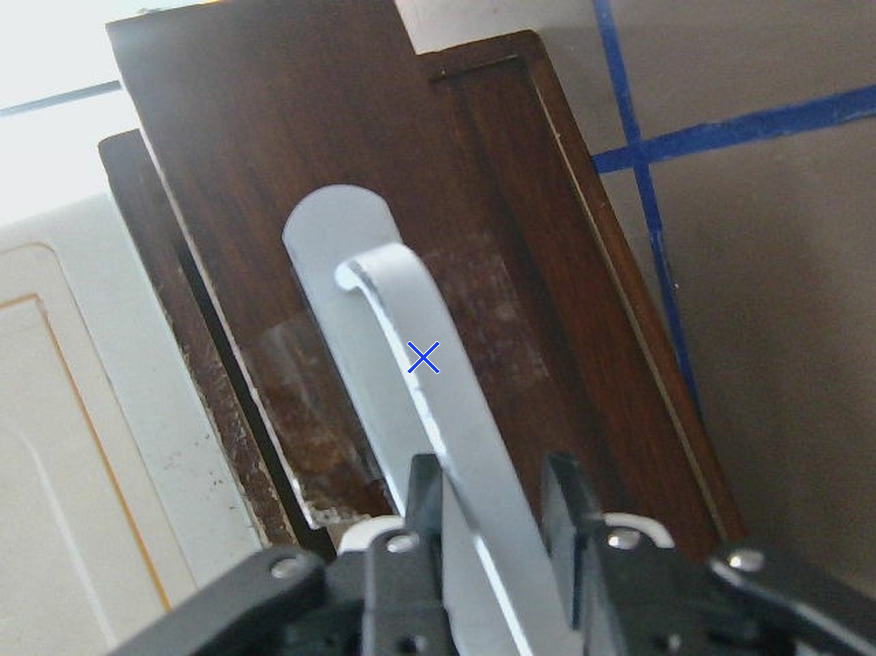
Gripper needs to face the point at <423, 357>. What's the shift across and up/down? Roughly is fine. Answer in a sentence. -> That's 0.02 metres to the left and 0.04 metres up.
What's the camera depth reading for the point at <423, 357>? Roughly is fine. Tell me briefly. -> Close to 0.14 metres.
